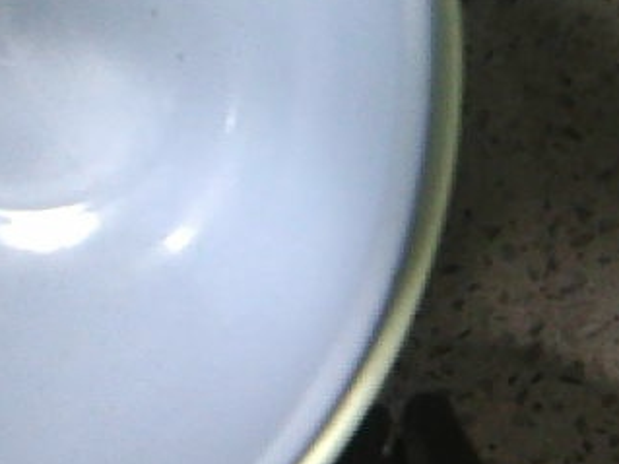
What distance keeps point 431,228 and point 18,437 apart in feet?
0.230

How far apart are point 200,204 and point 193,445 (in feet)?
0.130

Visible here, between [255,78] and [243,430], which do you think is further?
[255,78]

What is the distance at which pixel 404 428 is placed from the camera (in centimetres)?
10.4

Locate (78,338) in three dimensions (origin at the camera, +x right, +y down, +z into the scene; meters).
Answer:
(-0.033, 0.015, 0.143)

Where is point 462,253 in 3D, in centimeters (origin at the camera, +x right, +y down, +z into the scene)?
(2.4, 0.3, 14.6)

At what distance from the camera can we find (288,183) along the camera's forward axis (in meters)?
0.131

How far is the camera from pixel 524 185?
144 millimetres

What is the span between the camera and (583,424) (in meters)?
0.139

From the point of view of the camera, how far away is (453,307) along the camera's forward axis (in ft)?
0.479

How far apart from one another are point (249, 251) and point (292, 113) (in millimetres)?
20

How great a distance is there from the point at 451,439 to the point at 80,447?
2.08 inches

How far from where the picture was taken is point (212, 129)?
0.472 ft

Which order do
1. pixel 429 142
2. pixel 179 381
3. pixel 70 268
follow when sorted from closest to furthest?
pixel 429 142
pixel 179 381
pixel 70 268

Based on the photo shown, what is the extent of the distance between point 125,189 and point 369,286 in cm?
6.8

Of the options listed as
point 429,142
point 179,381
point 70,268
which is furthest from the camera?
point 70,268

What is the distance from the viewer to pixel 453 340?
0.478 feet

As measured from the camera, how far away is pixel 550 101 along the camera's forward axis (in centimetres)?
14.4

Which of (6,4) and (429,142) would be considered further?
(6,4)

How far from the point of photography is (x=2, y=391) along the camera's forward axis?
140 millimetres

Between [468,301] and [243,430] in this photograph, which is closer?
[243,430]

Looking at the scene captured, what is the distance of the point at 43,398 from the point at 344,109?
0.194ft

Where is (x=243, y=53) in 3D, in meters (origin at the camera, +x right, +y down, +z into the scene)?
(-0.009, -0.026, 0.139)
